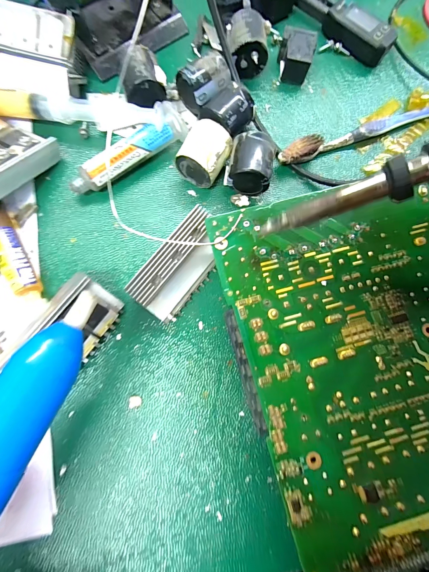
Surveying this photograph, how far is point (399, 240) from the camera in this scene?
0.165 metres

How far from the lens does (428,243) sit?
0.543 ft

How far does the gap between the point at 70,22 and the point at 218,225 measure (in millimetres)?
185

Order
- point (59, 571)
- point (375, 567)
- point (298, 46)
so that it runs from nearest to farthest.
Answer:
point (375, 567), point (59, 571), point (298, 46)

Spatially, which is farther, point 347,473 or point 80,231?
point 80,231

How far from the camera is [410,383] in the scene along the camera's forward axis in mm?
146

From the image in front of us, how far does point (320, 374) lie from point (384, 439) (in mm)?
43

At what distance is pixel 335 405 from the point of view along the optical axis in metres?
0.144

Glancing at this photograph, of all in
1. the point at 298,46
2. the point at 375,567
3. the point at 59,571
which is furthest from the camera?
the point at 298,46

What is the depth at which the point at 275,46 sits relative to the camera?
0.238 meters

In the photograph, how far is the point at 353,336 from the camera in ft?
0.497

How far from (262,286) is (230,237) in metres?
0.035

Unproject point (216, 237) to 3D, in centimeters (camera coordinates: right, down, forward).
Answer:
(0.1, -2.9, 16.4)

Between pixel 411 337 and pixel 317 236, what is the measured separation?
0.075 m

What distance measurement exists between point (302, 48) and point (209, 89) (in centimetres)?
8.5

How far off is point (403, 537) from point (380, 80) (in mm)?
320

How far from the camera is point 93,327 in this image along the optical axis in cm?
16.8

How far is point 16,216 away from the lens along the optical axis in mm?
190

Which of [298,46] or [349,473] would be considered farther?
[298,46]

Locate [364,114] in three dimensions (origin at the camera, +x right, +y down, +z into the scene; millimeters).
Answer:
(125, -142, 231)

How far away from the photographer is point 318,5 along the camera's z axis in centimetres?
23.7

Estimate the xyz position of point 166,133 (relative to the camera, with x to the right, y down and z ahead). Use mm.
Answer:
(-34, -107, 195)

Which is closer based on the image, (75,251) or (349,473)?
(349,473)
